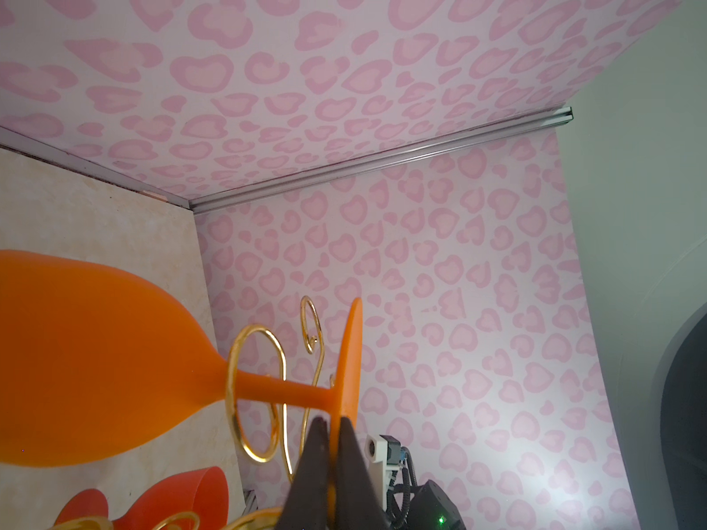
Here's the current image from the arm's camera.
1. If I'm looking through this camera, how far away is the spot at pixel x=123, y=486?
About 392 millimetres
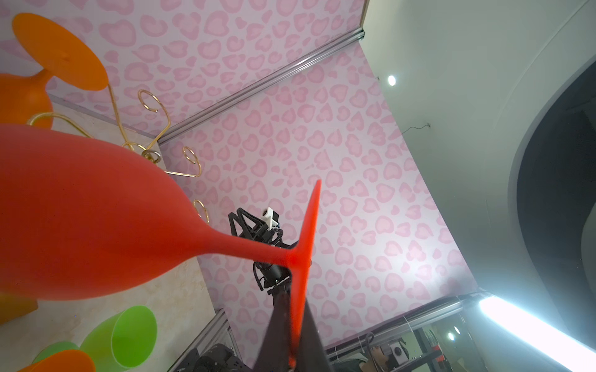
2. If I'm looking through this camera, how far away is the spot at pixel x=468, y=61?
About 1610 millimetres
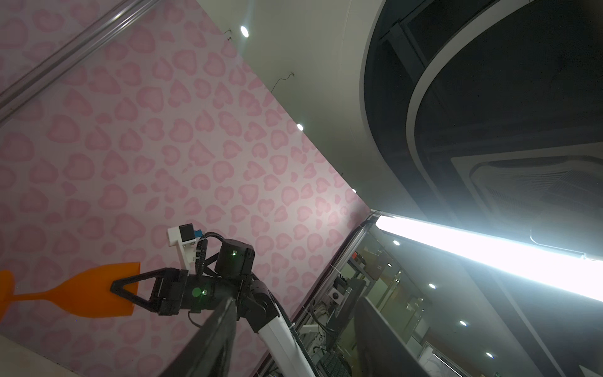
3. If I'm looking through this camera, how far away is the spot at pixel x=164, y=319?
About 674 millimetres
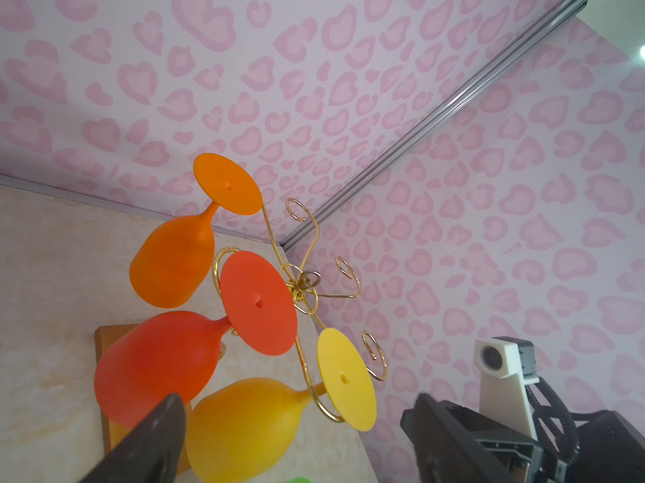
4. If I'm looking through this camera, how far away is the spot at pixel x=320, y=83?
About 599 millimetres
